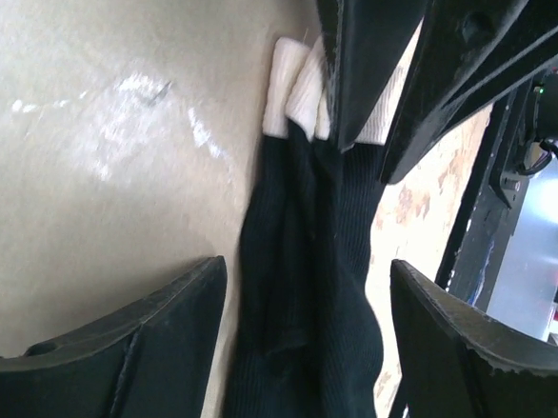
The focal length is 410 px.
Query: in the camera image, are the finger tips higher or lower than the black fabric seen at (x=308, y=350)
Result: higher
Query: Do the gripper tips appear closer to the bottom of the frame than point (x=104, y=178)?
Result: yes
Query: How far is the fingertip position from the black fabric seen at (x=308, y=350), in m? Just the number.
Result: 0.042
